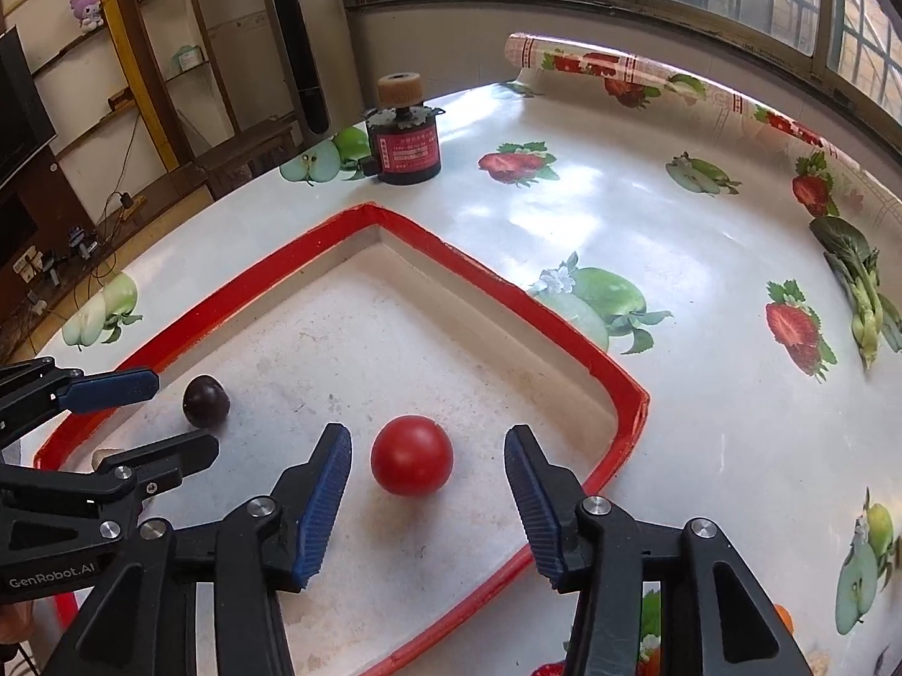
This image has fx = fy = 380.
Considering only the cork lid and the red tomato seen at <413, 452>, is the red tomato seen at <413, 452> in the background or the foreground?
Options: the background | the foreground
the foreground
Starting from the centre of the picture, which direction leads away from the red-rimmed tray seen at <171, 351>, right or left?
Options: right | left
right
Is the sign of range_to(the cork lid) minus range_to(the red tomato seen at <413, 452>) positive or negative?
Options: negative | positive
positive
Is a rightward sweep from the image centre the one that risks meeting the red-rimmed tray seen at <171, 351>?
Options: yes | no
no
